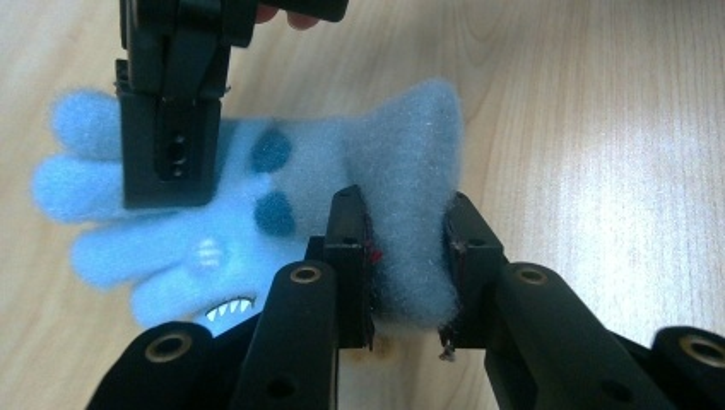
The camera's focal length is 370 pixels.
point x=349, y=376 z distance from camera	14.0 centimeters
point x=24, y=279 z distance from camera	20.1 centimeters
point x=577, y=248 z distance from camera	13.6 centimeters
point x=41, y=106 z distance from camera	25.4 centimeters
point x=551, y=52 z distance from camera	16.9 centimeters
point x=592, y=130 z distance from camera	15.1 centimeters
